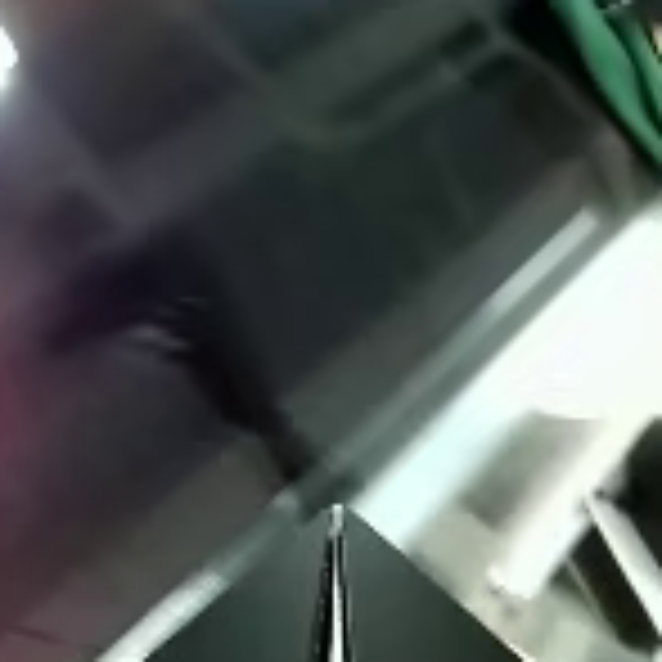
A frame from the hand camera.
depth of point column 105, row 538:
49.3cm
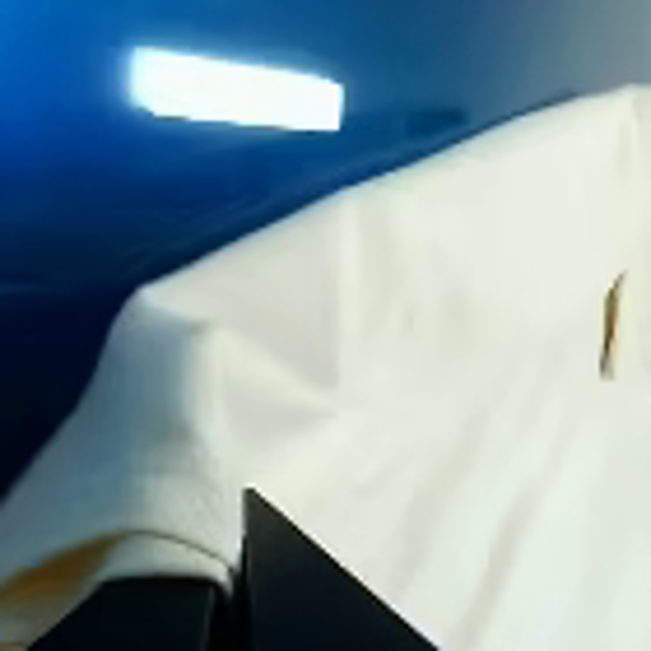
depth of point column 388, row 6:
29.2cm
